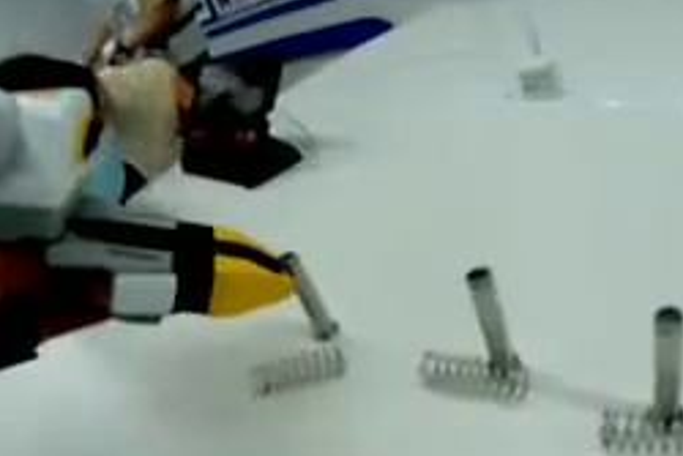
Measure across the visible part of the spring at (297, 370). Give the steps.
Actual span ≈ 5.5 cm
Endpoints: (253, 384), (342, 357)
Apparent span = sqrt((342 - 253)^2 + (384 - 357)^2) = 93 px
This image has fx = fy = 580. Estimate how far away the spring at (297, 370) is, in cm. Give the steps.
Depth = focal length * actual span / apparent span = 580 * 5.5 / 93 = 34.3 cm
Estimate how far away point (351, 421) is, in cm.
28.0
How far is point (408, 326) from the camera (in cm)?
32.3
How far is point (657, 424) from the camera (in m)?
0.22
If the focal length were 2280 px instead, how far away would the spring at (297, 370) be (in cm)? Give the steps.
Depth = focal length * actual span / apparent span = 2280 * 5.5 / 93 = 134.8 cm
